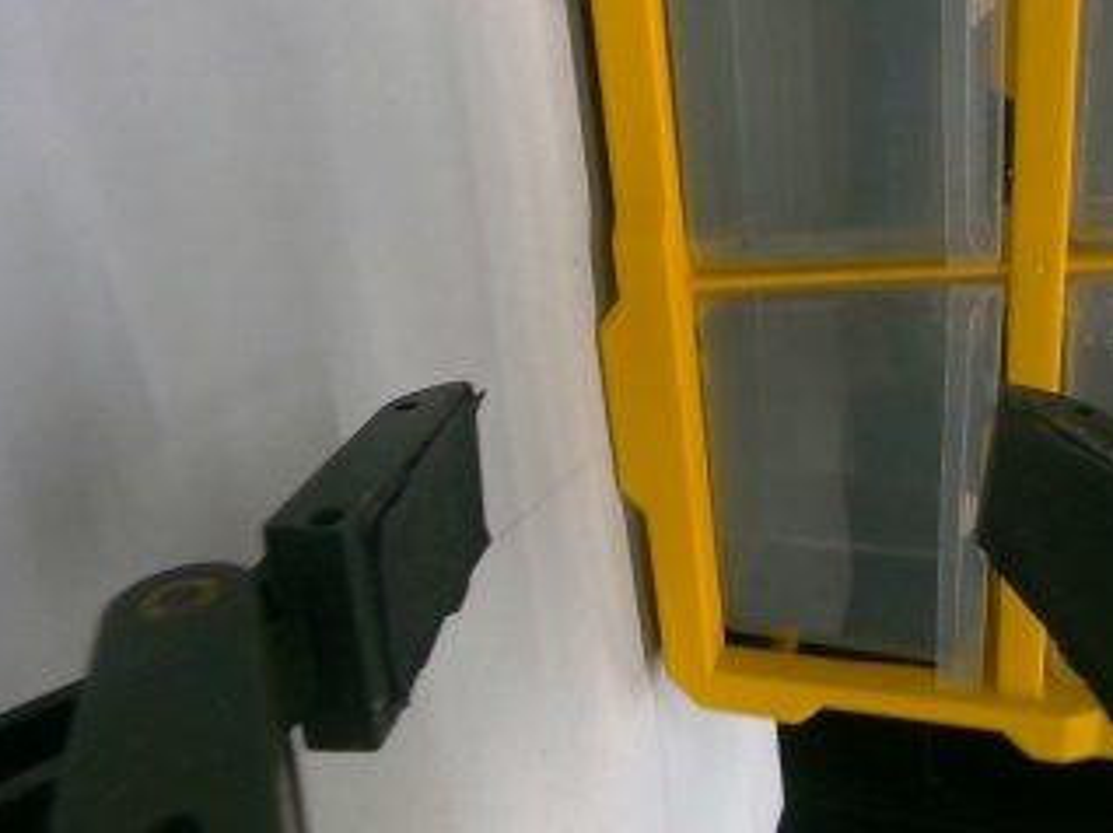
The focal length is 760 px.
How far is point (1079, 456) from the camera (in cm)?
8.4
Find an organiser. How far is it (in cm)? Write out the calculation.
Pixel: (838, 99)
Opposite edges: (680, 129), (999, 129)
Span in the image = 999 - 680 = 319 px
Actual span ≈ 7.8 cm
Distance = focal length * actual span / span in the image = 760 * 7.8 / 319 = 18.6 cm
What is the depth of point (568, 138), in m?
0.20
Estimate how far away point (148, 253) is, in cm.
9.9
